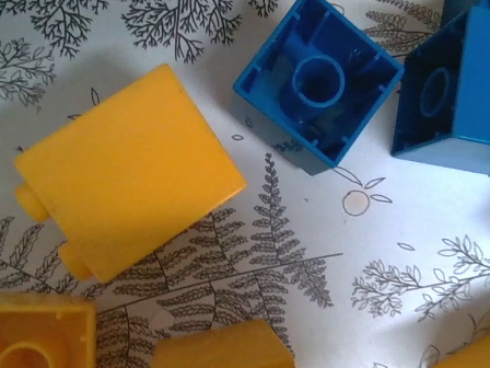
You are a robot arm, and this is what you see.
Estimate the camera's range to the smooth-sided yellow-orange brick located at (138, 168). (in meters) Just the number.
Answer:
0.090
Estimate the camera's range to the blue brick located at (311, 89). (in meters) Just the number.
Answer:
0.112
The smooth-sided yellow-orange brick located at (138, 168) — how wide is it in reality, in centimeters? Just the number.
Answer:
3.8
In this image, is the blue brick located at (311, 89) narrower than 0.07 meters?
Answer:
Yes
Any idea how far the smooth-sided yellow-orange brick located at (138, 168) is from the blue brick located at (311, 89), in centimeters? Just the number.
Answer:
5.2
